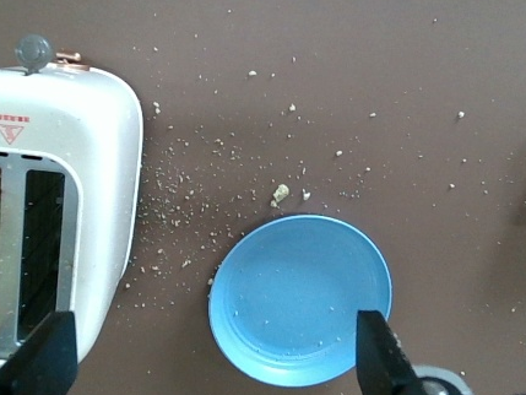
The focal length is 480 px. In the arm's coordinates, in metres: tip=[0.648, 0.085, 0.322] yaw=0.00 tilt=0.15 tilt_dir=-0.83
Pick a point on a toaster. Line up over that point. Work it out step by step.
Toaster: at (83, 136)
Going straight down, the gripper lands at: (205, 139)
Gap right in the image: about -0.080 m
Gap up in the image: about 0.037 m
Image right, in the arm's axes = (cos(yaw), sin(yaw)) = (cos(0.00), sin(0.00)) = (1.000, 0.000)
Image up, in the arm's axes = (-sin(yaw), cos(yaw)) = (0.000, 1.000)
Move = gap right * image right + gap up * image up = -0.080 * (1.000, 0.000) + 0.037 * (0.000, 1.000) = (-0.080, 0.037) m
New position = tip + move = (0.648, 0.085) + (-0.080, 0.037) = (0.568, 0.122) m
Distance to move = sqrt((-0.080)^2 + 0.037^2) = 0.088 m
Lined up before the move (within 0.02 m)? 0.088 >= 0.02, so no
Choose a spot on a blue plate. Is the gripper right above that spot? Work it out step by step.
Blue plate: at (301, 295)
Going straight down, the gripper lands at: (205, 139)
Gap right in the image: about 0.099 m
Gap up in the image: about -0.176 m
Image right, in the arm's axes = (cos(yaw), sin(yaw)) = (cos(0.00), sin(0.00)) = (1.000, 0.000)
Image up, in the arm's axes = (-sin(yaw), cos(yaw)) = (0.000, 1.000)
Move = gap right * image right + gap up * image up = 0.099 * (1.000, 0.000) + (-0.176) * (0.000, 1.000) = (0.099, -0.176) m
New position = tip + move = (0.648, 0.085) + (0.099, -0.176) = (0.747, -0.091) m
Distance to move = sqrt(0.099^2 + (-0.176)^2) = 0.202 m
Lined up (within 0.02 m)? 0.202 >= 0.02, so no
